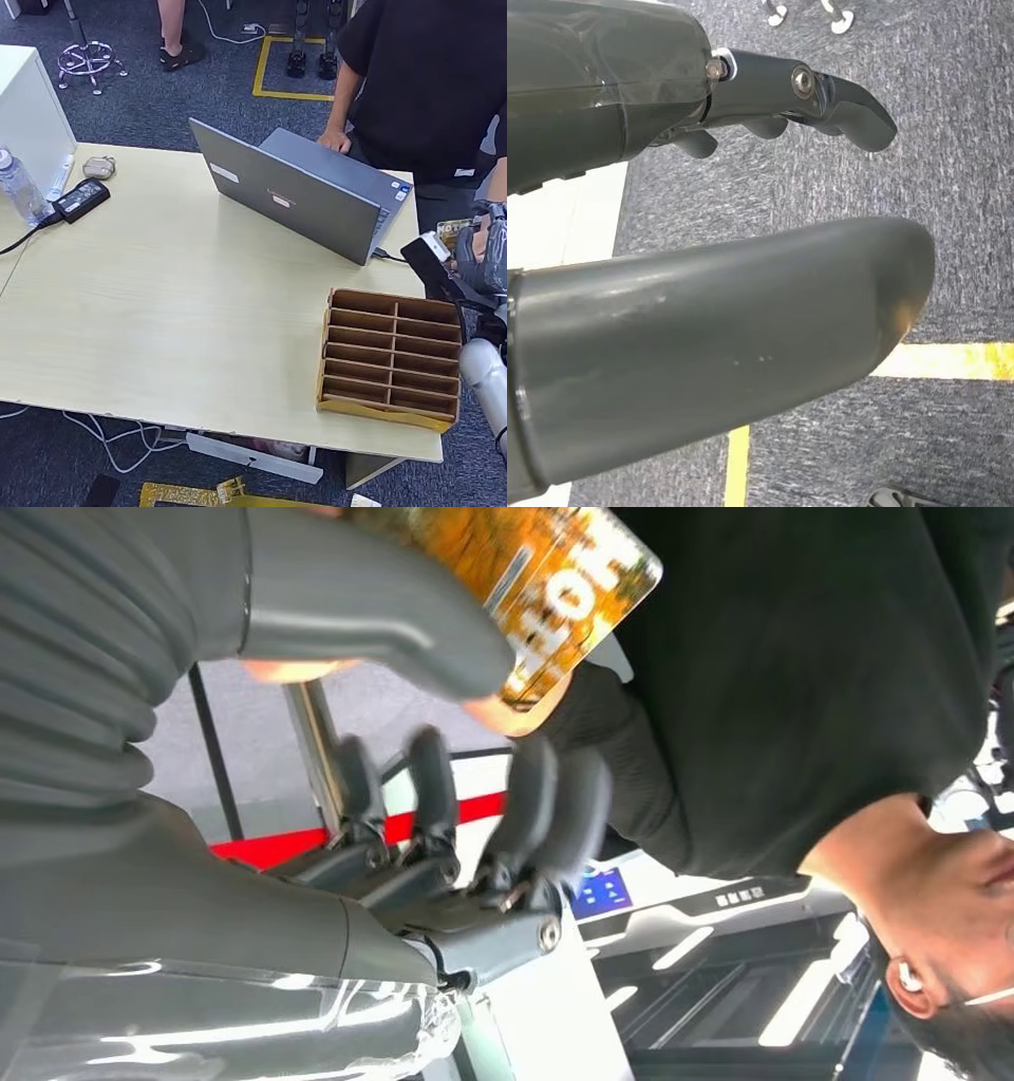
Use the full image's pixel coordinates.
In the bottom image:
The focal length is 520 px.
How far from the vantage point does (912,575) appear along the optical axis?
1.345ft

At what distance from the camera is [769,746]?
45.3 centimetres

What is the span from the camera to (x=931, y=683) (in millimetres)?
426
